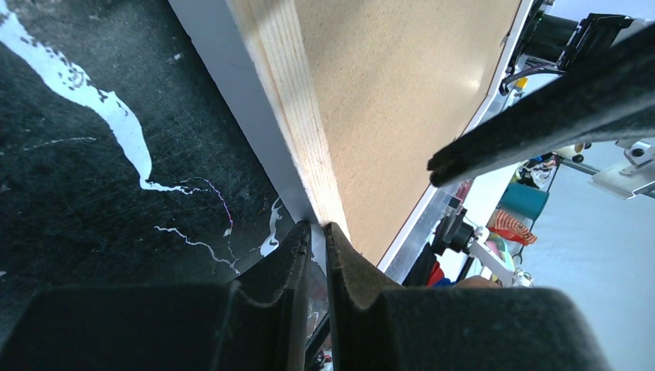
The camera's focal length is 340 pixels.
For the fingertips to be even with the brown backing board @ <403, 56>, the arm must advance 69 millimeters.
The lateral offset of the brown backing board @ <403, 56> from the gripper fingertips is 42 millimeters right.
